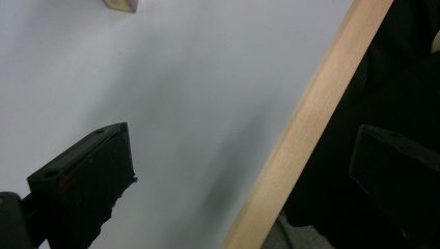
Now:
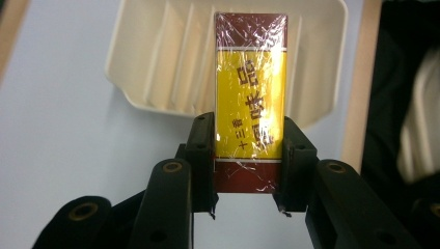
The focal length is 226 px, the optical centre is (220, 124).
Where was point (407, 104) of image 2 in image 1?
out of view
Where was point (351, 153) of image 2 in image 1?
out of view
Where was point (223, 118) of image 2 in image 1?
moved
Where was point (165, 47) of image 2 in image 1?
out of view
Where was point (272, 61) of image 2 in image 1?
moved
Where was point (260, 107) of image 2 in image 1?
out of view
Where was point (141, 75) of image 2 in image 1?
out of view
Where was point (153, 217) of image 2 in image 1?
on the gripper
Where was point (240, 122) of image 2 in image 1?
moved
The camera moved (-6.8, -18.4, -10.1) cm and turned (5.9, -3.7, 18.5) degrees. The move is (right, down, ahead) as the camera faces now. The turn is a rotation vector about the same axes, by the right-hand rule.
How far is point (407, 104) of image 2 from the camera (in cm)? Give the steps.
Same point in image 1: out of view, so can't triangulate
Depth ≈ 34.3 cm
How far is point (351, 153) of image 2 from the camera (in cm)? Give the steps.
Same point in image 1: out of view, so can't triangulate
Depth ≈ 30.1 cm
